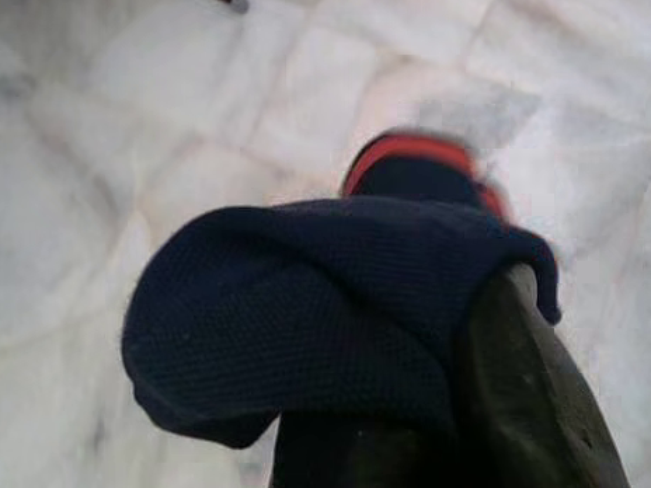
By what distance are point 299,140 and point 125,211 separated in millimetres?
279

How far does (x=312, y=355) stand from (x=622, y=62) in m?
0.890

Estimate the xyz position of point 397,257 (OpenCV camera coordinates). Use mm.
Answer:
(9, 2, 67)

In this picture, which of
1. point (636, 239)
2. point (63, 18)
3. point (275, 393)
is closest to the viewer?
point (275, 393)

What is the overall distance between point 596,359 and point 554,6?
0.543m

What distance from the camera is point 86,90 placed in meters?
0.955

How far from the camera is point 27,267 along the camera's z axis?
882 mm

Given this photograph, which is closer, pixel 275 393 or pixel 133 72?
pixel 275 393

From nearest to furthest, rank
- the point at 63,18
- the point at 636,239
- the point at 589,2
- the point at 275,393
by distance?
the point at 275,393
the point at 636,239
the point at 589,2
the point at 63,18

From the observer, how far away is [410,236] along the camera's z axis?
0.070m

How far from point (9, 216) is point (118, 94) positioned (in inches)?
9.87

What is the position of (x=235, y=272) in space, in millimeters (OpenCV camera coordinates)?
(-10, 3, 66)

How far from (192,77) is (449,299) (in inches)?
36.55

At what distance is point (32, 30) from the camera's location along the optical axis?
1024mm

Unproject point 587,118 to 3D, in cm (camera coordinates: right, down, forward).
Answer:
(37.1, -17.8, 76.3)

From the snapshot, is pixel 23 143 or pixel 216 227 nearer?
pixel 216 227

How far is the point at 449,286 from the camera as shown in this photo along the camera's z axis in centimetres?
6.7

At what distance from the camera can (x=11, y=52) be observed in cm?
101.5

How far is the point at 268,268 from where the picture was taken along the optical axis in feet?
0.217

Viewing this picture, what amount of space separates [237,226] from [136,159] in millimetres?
880

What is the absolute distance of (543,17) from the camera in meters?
0.833

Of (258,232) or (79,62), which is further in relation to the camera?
(79,62)

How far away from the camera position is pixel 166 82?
0.930 m
